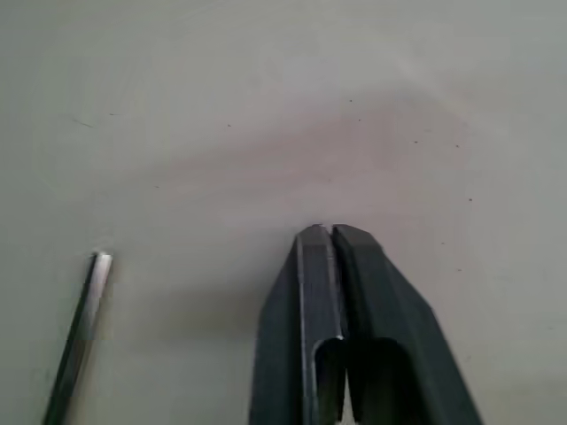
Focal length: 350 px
Ranking the hex key @ (80, 333) and point (372, 310) by distance from the camera, which comes out farther? Answer in JSON.
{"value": "hex key @ (80, 333)"}
What's the depth of point (367, 116) in this frame in millimeters? Answer in JSON.
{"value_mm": 117}
Would you say point (421, 62) is behind point (97, 367), depth-wise, from the camera's view? Answer in JSON.
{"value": true}
What is the depth value of point (81, 282) in millimeters? Answer in JSON.
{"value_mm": 94}
